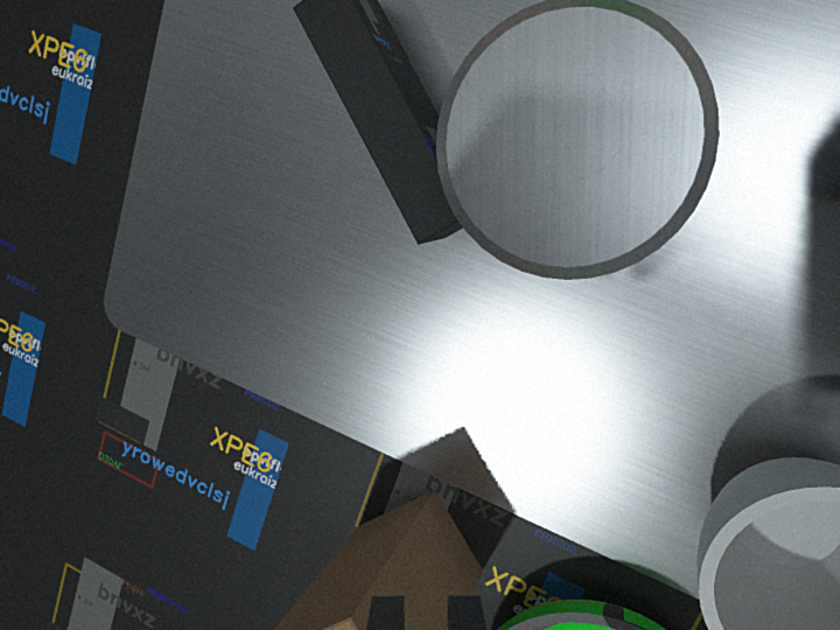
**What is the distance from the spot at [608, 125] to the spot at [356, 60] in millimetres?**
122 mm.

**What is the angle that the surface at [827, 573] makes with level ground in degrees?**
64 degrees.

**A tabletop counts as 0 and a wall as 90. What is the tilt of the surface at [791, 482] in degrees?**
88 degrees.

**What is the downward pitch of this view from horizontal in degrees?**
70 degrees.

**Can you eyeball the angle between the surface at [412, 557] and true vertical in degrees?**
0 degrees.

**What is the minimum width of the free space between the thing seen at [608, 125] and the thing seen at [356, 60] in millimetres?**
10 mm.

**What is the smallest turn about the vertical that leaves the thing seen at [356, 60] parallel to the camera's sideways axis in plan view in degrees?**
61 degrees.

